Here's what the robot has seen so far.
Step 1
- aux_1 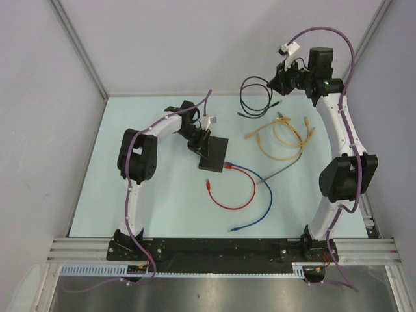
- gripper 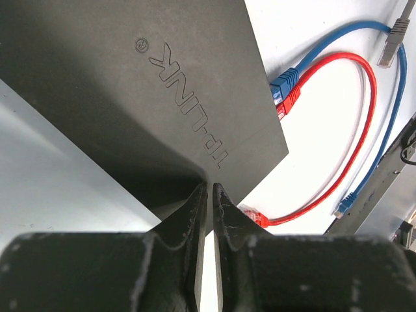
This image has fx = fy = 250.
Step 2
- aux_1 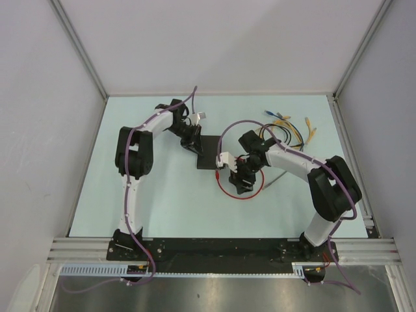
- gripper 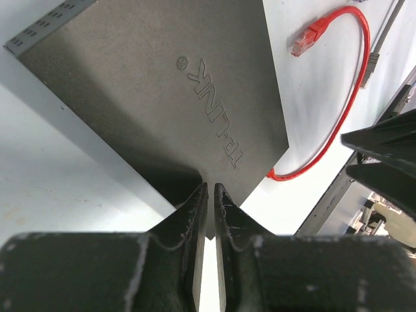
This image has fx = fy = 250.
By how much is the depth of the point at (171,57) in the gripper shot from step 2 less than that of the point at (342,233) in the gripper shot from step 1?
316 millimetres

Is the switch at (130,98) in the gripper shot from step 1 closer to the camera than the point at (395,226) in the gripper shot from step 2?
Yes

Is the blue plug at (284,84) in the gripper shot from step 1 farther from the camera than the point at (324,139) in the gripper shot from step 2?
No

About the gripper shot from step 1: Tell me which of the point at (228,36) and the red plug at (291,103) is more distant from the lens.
The red plug at (291,103)

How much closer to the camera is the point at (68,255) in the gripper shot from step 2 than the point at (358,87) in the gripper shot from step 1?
227 millimetres

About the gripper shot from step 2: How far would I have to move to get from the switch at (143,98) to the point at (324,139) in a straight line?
294 millimetres

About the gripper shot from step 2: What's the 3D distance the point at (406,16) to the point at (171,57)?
409 millimetres

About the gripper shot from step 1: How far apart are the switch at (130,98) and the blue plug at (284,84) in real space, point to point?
108 millimetres

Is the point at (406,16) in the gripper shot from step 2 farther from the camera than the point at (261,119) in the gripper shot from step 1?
Yes

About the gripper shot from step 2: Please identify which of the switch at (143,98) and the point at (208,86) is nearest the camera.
The switch at (143,98)

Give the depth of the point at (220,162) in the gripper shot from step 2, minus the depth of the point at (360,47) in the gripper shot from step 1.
-70 millimetres

